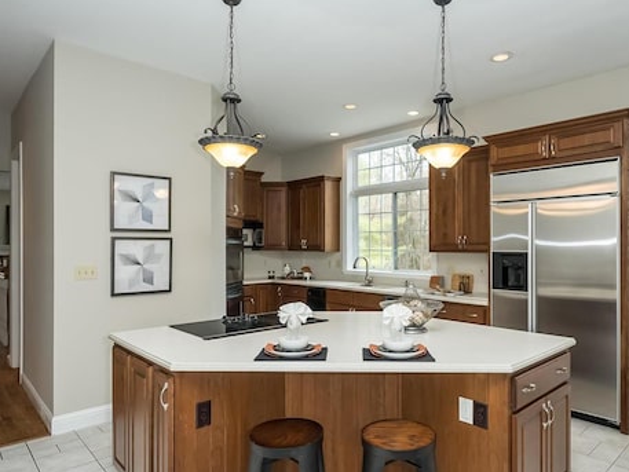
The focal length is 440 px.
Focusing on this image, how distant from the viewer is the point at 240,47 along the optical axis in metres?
3.47

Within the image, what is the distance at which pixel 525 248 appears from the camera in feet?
11.8

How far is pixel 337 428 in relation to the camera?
7.49 feet

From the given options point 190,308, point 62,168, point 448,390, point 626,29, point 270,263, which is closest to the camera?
point 448,390

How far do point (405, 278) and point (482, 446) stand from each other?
359 centimetres

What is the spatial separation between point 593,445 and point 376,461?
81.5 inches

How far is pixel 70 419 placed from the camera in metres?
3.46

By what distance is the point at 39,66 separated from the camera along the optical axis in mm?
3965

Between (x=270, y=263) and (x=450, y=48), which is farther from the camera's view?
(x=270, y=263)

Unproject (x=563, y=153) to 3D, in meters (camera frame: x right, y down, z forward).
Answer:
(2.00, -0.66, 3.42)

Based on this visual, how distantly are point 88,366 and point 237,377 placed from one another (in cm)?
202

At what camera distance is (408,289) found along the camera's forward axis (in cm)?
267

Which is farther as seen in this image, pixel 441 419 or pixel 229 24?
pixel 229 24

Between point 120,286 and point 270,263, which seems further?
point 270,263

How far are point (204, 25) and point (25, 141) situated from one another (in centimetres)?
248

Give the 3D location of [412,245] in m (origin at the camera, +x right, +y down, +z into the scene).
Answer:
(1.25, 0.12, 5.53)

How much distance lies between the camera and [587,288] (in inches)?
128

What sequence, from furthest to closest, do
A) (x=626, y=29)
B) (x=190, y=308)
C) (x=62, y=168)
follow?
1. (x=190, y=308)
2. (x=62, y=168)
3. (x=626, y=29)

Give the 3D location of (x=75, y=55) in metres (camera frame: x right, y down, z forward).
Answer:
(-1.78, -1.35, 3.52)

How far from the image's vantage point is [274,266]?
7.26 meters

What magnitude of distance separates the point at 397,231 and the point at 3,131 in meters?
4.90

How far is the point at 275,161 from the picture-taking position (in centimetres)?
744

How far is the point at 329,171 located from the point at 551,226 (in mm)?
3641
